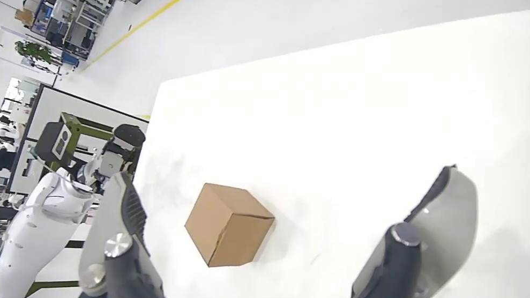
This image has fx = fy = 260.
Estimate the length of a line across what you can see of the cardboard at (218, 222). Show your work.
Real span ≈ 11.3 cm
Opposite edges: (192, 209), (260, 245)
Span in the image = √((260 - 192)² + (245 - 209)²) = 77 px
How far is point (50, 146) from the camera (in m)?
0.41
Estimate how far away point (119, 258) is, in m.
0.08
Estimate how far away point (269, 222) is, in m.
0.37
